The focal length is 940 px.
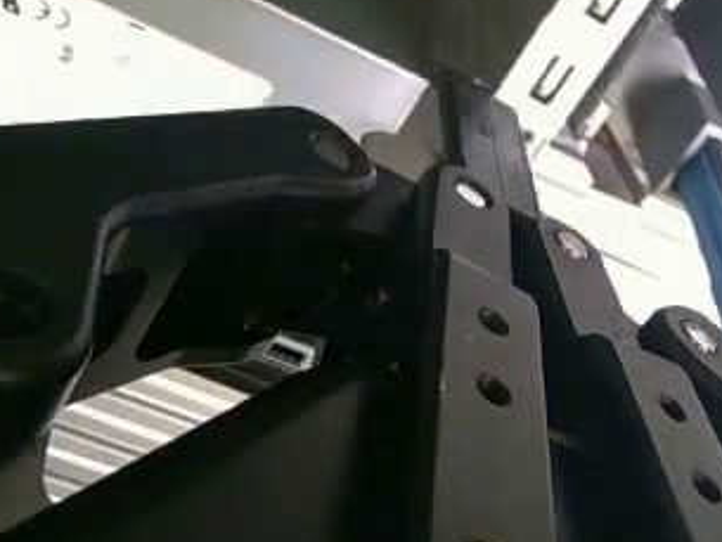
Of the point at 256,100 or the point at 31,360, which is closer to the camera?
the point at 31,360

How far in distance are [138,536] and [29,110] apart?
185 millimetres

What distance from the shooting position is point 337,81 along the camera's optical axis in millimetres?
218

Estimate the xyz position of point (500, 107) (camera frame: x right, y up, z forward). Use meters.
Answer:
(0.024, 0.028, 0.154)

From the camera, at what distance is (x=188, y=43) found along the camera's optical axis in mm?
215

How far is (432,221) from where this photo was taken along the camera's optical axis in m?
0.109

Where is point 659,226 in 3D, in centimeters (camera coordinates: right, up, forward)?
(13.8, 2.1, 42.4)

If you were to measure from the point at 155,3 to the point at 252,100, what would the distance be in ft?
0.104

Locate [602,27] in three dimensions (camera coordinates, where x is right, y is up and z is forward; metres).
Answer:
(0.050, 0.051, 0.188)

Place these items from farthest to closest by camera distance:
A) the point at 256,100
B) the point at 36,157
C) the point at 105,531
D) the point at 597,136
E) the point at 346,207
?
the point at 597,136 > the point at 256,100 > the point at 346,207 > the point at 36,157 > the point at 105,531

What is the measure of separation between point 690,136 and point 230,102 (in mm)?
200

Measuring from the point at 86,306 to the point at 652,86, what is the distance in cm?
33.6

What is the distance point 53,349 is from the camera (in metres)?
0.071

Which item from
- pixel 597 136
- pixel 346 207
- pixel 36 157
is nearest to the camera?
pixel 36 157

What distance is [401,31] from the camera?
227mm

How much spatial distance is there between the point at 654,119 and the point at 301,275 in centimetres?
29.9

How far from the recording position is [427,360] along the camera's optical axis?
0.274ft

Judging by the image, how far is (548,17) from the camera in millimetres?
188

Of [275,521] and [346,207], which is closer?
[275,521]

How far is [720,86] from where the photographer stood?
30.9 cm

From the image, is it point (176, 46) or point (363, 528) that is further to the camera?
point (176, 46)

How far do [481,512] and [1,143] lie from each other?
5.4cm

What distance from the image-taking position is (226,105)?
0.225m
